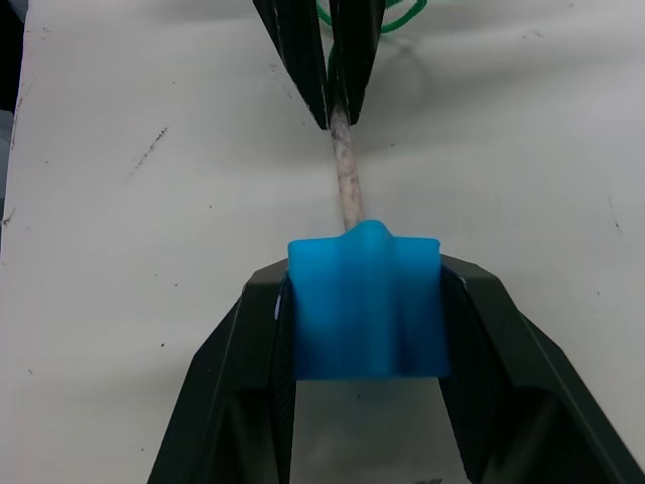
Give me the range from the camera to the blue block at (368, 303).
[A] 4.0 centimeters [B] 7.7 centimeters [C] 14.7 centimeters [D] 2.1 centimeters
[B] 7.7 centimeters
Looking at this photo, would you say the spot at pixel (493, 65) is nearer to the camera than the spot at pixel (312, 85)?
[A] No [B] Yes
[A] No
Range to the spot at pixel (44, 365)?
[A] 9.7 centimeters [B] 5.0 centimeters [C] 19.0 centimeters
[A] 9.7 centimeters
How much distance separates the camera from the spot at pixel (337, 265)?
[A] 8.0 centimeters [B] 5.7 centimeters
[A] 8.0 centimeters
